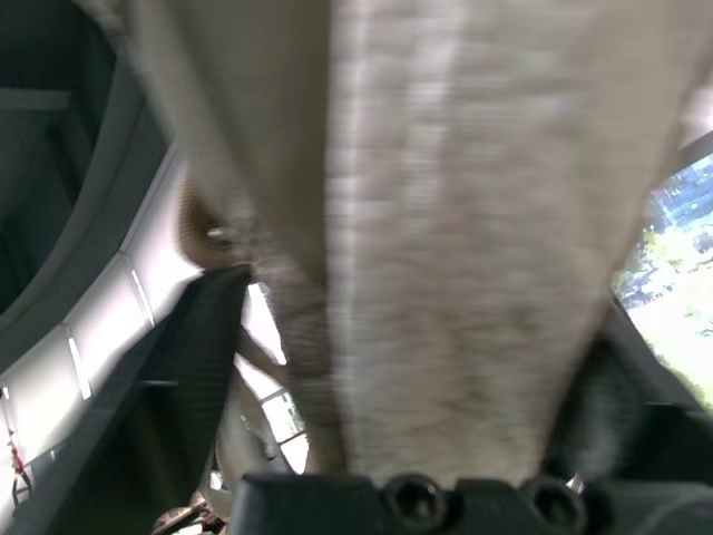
<question>How far into the scene is pixel (680, 424), counting from the camera? No need to be exact.</question>
<answer>62 millimeters</answer>
<question>What's the depth of pixel (411, 86) in this frame? No need to be exact.</question>
<answer>72 millimeters</answer>
<question>Pixel (187, 233) and pixel (563, 359): which of them is farther from the lens?</question>
<answer>Pixel (187, 233)</answer>
<question>What's the range from the camera to pixel (206, 297)? No need to be exact.</question>
<answer>80 millimeters</answer>
<question>How far from the camera would you say pixel (145, 477) is? No need to be exact.</question>
<answer>67 millimeters</answer>
<question>Estimate the distance from the camera to pixel (430, 455). No need to be exact.</question>
<answer>77 millimeters</answer>
